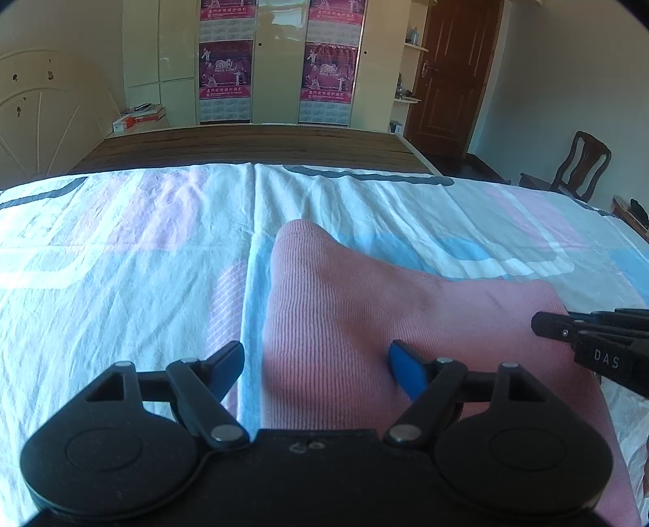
the patterned bedsheet seen at (122, 260) depth from viewpoint - 0.23 m
point (535, 318) z-depth - 0.17 m
point (95, 267) camera depth - 0.22 m
point (413, 112) depth estimate - 2.56 m
point (168, 45) camera distance - 1.49 m
distance from camera to point (514, 142) - 2.29 m
point (434, 103) z distance from camera - 2.51 m
